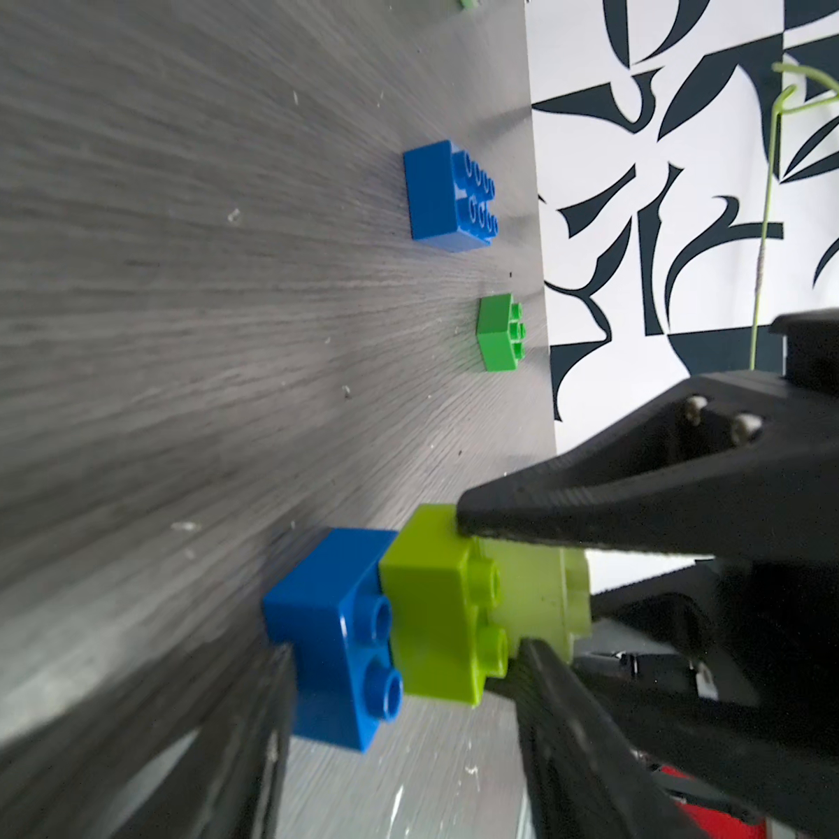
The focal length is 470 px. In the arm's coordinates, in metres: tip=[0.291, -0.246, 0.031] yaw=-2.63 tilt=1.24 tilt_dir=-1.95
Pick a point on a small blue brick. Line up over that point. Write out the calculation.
Small blue brick: pixel (331, 632)
Spot straight below the gripper: (395, 669)
Error right in the picture ≈ -0.016 m
Error up in the picture ≈ 0.010 m
Picture right, in the arm's axes = (cos(yaw), sin(yaw)) = (cos(-2.63), sin(-2.63)) = (-0.872, -0.490)
Picture up, in the arm's axes = (-sin(yaw), cos(yaw)) = (0.490, -0.872)
Move = error right × picture right + error up × picture up = -0.016 × (-0.872, -0.490) + 0.010 × (0.490, -0.872) = (0.019, -0.001) m
New position = tip + move = (0.291, -0.246) + (0.019, -0.001) = (0.310, -0.247) m
Length of the move = √(0.019² + (-0.001)²) = 0.019 m
Lined up before the move (within 0.02 m)? 0.019 < 0.02, so yes
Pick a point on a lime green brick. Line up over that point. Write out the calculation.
Lime green brick: pixel (438, 603)
Spot straight below the gripper: (395, 669)
Error right in the picture ≈ 0.001 m
Error up in the picture ≈ 0.013 m
Picture right, in the arm's axes = (cos(yaw), sin(yaw)) = (cos(-2.63), sin(-2.63)) = (-0.872, -0.490)
Picture up, in the arm's axes = (-sin(yaw), cos(yaw)) = (0.490, -0.872)
Move = error right × picture right + error up × picture up = 0.001 × (-0.872, -0.490) + 0.013 × (0.490, -0.872) = (0.005, -0.012) m
New position = tip + move = (0.291, -0.246) + (0.005, -0.012) = (0.296, -0.258) m
Length of the move = √(0.005² + (-0.012)²) = 0.013 m
Lined up before the move (within 0.02 m)? 0.013 < 0.02, so yes
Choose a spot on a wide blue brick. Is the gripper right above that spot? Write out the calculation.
Wide blue brick: pixel (447, 197)
Spot straight below the gripper: (395, 669)
Error right in the picture ≈ 0.058 m
Error up in the picture ≈ 0.132 m
Picture right, in the arm's axes = (cos(yaw), sin(yaw)) = (cos(-2.63), sin(-2.63)) = (-0.872, -0.490)
Picture up, in the arm's axes = (-sin(yaw), cos(yaw)) = (0.490, -0.872)
Move = error right × picture right + error up × picture up = 0.058 × (-0.872, -0.490) + 0.132 × (0.490, -0.872) = (0.014, -0.144) m
New position = tip + move = (0.291, -0.246) + (0.014, -0.144) = (0.305, -0.390) m
Length of the move = √(0.014² + (-0.144)²) = 0.145 m
Lined up (within 0.02 m)? 0.145 ≥ 0.02, so no
